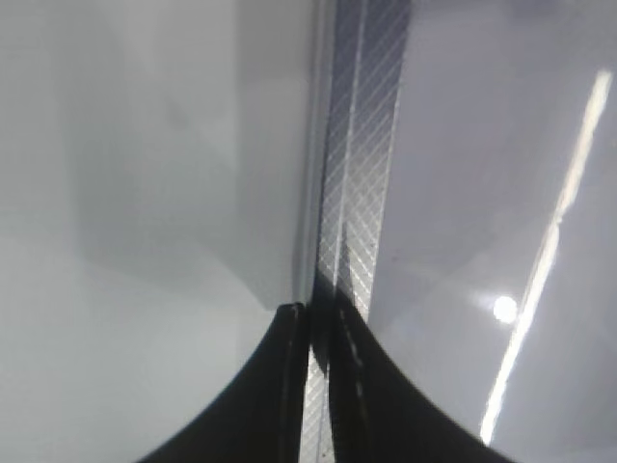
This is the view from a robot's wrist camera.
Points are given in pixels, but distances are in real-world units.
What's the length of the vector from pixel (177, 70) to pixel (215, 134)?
Approx. 1.7 centimeters
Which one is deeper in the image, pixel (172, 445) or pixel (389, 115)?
Pixel (389, 115)
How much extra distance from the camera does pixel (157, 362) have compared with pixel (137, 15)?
Approx. 4.4 centimeters
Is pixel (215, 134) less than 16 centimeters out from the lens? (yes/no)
Yes
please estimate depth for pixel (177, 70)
Approx. 10.8 centimeters
